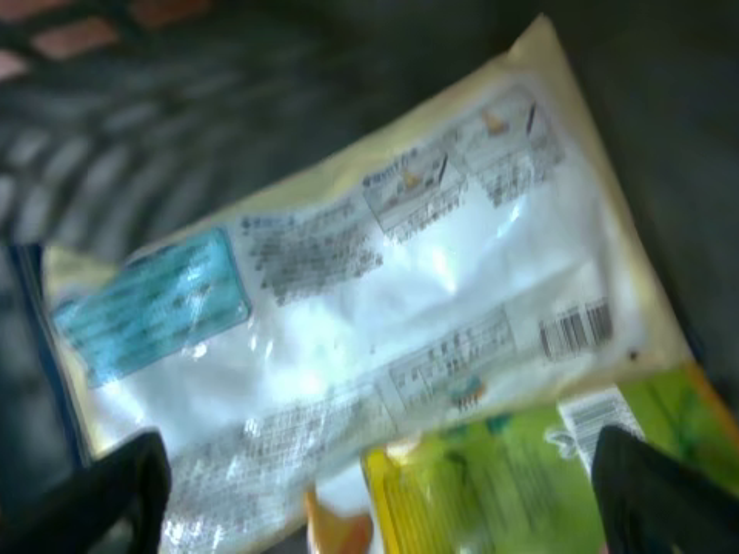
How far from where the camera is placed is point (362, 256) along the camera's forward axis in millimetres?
153

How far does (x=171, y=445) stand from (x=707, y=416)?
0.533 ft

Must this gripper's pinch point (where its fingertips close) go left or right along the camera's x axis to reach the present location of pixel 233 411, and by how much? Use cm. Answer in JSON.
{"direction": "left", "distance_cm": 4.5}

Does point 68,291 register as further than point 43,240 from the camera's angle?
No

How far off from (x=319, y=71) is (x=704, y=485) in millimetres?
183

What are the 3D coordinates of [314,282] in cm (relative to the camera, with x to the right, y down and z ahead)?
(-1.6, 0.2, 15.2)

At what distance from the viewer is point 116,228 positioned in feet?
0.67

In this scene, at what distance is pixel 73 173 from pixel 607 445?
0.21 m

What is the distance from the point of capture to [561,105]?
6.33 inches

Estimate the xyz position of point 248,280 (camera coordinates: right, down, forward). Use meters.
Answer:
(-0.036, 0.001, 0.152)

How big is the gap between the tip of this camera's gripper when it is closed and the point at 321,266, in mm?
70

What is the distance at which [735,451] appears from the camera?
0.14 metres

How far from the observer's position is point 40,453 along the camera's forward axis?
0.20 meters

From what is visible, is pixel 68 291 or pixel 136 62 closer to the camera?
pixel 68 291

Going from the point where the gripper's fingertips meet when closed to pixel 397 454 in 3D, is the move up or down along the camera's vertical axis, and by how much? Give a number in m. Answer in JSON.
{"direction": "down", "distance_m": 0.024}

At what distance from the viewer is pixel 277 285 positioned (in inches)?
5.99

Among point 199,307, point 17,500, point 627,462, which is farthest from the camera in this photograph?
point 17,500

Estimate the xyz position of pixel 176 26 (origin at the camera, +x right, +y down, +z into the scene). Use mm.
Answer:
(-72, -94, 188)

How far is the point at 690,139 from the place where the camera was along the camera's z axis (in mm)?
188

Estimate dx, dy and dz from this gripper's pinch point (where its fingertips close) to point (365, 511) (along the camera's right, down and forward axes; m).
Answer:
(-0.003, 0.042, 0.065)

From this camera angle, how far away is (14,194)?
20.8 centimetres

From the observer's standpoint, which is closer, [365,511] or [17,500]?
[365,511]

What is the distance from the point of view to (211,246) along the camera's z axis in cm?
15.3

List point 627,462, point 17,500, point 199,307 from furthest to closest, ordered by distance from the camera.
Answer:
point 17,500
point 199,307
point 627,462

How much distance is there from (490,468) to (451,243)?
0.232 ft

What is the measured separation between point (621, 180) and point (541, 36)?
6.4 centimetres

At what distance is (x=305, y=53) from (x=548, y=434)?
6.52 inches
